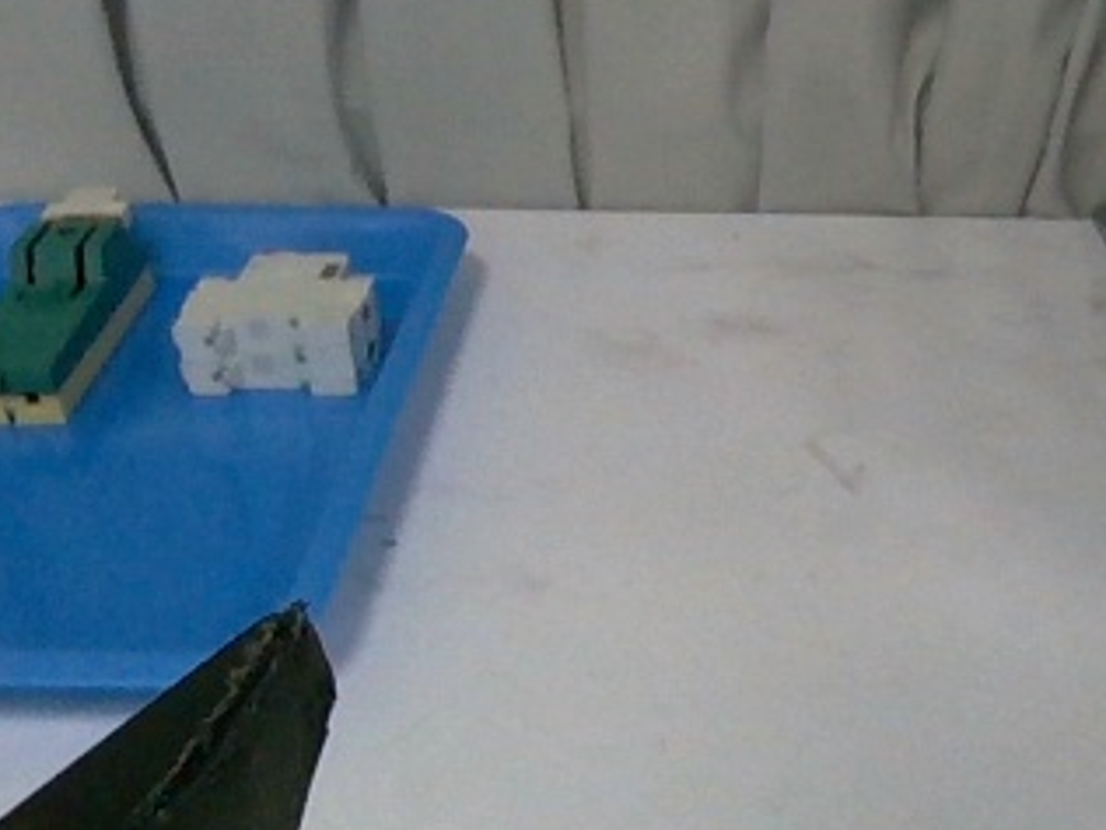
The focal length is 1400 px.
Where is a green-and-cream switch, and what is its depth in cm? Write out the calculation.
Pixel: (54, 313)
Edges: (5, 290), (110, 353)
Size in pixels = √((110 - 5)² + (353 - 290)²) = 122 px
Physical size ≈ 5.5 cm
Depth = focal length · physical size / size in pixels = 1400 · 5.5 / 122 = 63.1 cm
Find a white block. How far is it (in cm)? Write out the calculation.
Pixel: (281, 327)
Edges: (176, 323), (379, 323)
Size in pixels = 379 - 176 = 203 px
Physical size ≈ 8.5 cm
Depth = focal length · physical size / size in pixels = 1400 · 8.5 / 203 = 58.6 cm
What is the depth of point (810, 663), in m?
0.468
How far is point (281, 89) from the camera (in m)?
0.700
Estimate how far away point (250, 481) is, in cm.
54.5
